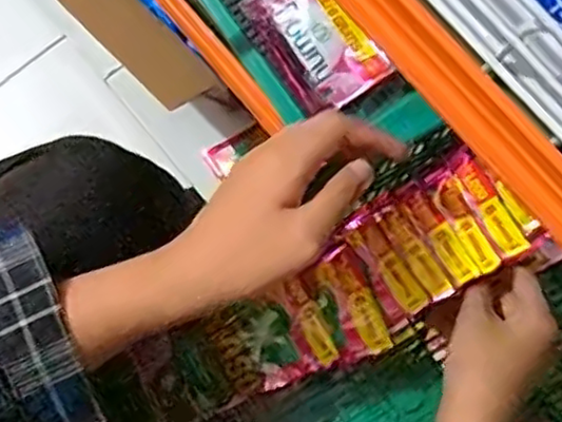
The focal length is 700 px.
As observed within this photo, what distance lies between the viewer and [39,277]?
0.34m

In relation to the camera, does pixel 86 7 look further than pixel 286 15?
Yes

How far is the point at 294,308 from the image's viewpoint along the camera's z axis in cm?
44.6

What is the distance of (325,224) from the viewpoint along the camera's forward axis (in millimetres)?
352

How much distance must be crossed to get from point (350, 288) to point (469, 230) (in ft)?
0.28

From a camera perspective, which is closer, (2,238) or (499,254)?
(2,238)

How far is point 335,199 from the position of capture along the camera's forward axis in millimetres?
355

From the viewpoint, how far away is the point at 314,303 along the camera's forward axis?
443mm

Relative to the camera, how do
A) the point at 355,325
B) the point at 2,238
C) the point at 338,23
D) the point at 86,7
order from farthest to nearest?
1. the point at 86,7
2. the point at 338,23
3. the point at 355,325
4. the point at 2,238

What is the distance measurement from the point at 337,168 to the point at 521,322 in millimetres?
159

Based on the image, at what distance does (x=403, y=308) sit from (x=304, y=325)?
6.3 cm

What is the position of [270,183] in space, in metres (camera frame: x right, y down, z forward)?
(-0.005, -0.014, 0.347)

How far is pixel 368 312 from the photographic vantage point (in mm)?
435

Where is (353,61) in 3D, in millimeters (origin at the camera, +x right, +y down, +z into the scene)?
(54, -110, 511)

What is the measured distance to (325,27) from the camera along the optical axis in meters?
0.51

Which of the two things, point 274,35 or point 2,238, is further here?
point 274,35

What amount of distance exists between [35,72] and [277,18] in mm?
1856

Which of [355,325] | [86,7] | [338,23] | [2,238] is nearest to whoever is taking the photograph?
[2,238]

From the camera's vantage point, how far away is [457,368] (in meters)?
0.41

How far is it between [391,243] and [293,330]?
0.273 ft

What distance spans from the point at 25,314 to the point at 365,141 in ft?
0.62

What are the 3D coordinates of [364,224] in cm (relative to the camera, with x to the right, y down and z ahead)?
(5.3, 0.8, 44.3)

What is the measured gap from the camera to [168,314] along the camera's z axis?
0.34 metres
